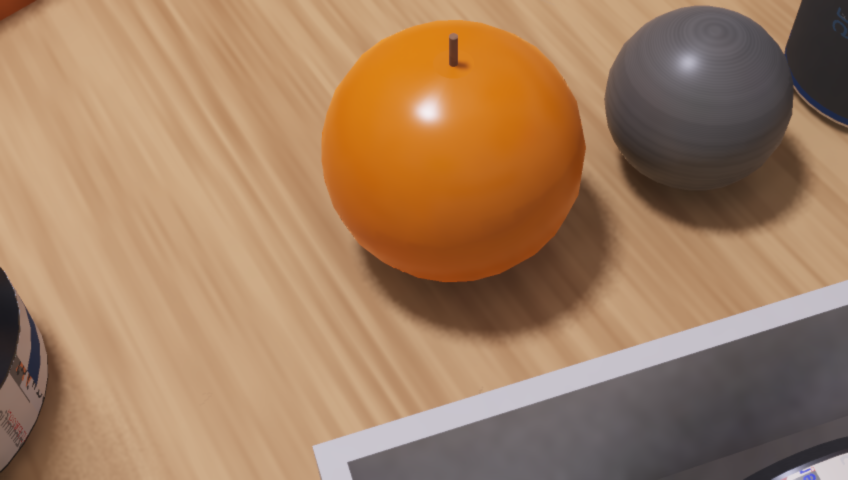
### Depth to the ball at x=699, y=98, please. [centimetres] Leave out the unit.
31.4

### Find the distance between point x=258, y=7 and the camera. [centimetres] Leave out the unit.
41.7

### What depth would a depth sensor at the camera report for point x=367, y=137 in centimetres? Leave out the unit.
29.1

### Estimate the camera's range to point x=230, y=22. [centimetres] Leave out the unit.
41.2

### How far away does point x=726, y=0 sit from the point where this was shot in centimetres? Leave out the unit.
41.5

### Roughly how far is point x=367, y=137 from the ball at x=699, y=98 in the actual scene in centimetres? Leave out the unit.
10.1

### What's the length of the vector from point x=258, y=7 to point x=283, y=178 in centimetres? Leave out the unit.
9.0

